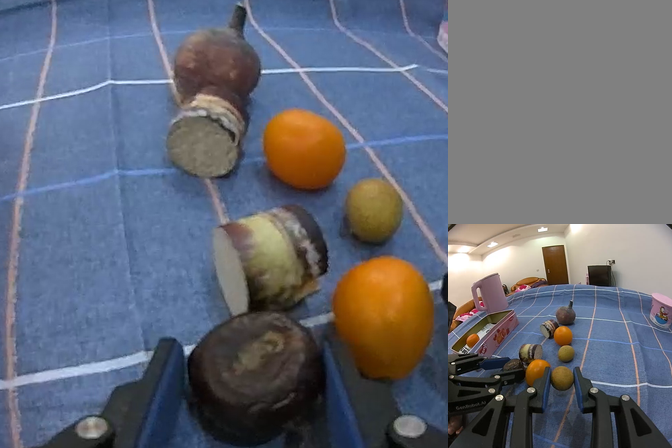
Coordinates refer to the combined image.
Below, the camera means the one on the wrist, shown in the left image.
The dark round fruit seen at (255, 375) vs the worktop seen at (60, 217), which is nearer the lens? the dark round fruit
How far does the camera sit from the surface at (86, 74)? 26.0 centimeters
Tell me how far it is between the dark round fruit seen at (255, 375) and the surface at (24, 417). 7.5 centimeters
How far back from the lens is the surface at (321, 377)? 10.5 centimeters
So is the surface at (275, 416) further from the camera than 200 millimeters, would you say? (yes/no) no
